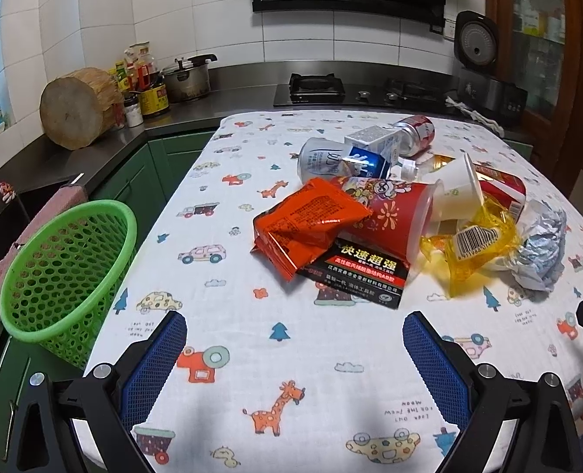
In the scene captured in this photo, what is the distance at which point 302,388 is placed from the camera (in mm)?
175

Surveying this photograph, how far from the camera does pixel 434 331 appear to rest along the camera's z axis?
0.09 meters

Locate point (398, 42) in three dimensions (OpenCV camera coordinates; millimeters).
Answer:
(513, -949, 982)

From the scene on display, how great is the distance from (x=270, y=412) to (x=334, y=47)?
1352 millimetres

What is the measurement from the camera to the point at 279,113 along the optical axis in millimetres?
684

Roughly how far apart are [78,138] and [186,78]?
49.5 cm

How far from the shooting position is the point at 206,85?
102.3 centimetres

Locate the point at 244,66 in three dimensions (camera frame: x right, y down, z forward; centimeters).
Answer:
(-22.6, -80.7, 108.2)

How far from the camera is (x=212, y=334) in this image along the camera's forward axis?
0.21 meters

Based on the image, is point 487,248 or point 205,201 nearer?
point 487,248

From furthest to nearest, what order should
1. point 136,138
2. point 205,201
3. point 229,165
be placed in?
point 136,138 → point 229,165 → point 205,201

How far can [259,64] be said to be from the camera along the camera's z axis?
3.542 ft

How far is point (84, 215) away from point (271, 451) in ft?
1.48

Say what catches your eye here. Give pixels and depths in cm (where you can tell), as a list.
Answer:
- pot (188, 80): 92.4 cm
- orange snack bag (306, 226): 23.2 cm
- red plastic cup (389, 218): 22.6 cm
- white cartoon-print cloth (249, 348): 20.1 cm
- green mesh basket (61, 270)
- black box (358, 272): 23.2 cm

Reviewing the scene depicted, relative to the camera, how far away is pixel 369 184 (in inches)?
9.92

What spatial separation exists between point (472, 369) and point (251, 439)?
0.500 ft

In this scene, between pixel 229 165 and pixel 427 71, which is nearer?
pixel 229 165

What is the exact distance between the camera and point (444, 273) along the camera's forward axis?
0.25 m
